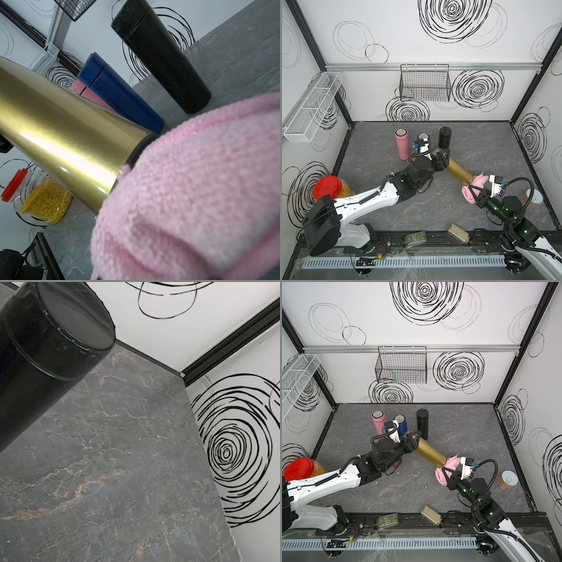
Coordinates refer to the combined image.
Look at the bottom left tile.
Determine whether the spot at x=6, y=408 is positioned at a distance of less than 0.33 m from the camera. Yes
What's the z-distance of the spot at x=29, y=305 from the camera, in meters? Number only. 0.201
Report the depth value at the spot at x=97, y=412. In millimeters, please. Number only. 546
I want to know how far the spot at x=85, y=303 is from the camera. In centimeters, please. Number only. 22.9
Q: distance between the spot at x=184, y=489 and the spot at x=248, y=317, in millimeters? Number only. 400
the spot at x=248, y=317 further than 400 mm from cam Yes
